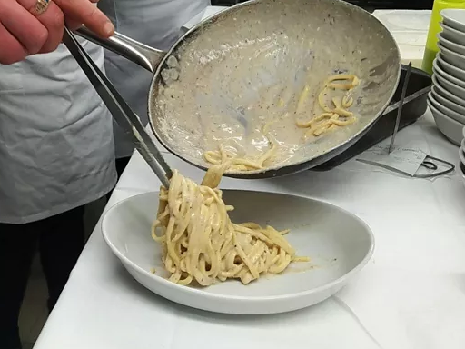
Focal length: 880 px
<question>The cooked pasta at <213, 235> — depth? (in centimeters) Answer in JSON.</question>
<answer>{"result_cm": 87}</answer>
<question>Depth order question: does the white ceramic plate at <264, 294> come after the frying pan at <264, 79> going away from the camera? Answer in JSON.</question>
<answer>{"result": false}</answer>
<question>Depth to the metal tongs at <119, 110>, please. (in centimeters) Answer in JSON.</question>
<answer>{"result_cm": 87}</answer>
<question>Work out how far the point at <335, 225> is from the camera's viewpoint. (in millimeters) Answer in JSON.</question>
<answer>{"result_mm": 910}</answer>
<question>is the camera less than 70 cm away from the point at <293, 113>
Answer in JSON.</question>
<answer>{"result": false}</answer>
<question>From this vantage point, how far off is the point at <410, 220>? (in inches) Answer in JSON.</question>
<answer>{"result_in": 38}</answer>
